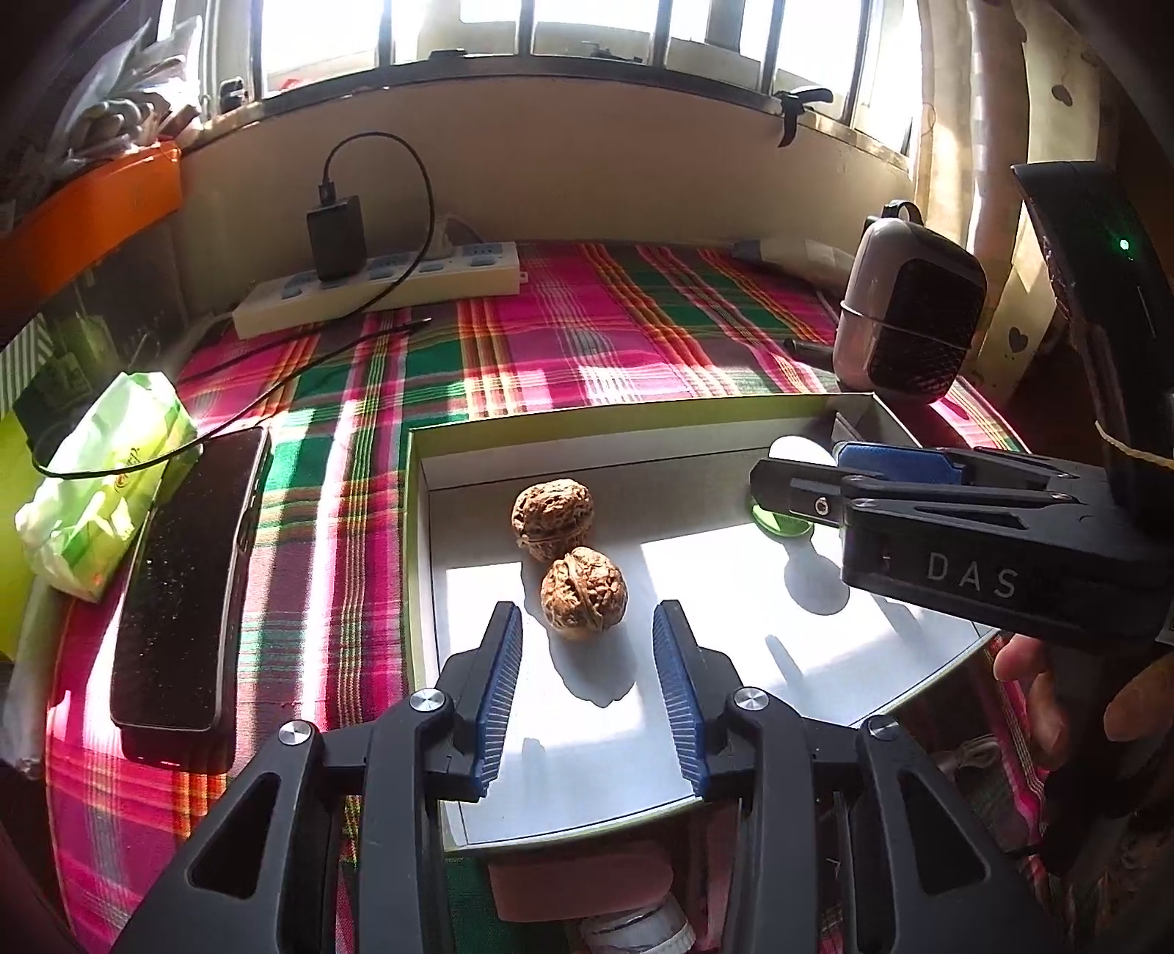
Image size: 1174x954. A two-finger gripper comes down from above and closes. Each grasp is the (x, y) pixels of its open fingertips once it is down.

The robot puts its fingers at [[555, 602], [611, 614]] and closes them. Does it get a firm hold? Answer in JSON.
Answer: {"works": false, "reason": "too_narrow"}

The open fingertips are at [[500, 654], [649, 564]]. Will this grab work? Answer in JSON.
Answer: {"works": true}

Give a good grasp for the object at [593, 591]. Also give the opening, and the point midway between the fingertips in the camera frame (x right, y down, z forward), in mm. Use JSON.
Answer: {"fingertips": [[511, 598], [655, 616]], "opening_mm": 50, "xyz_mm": [-1, 38, 153]}

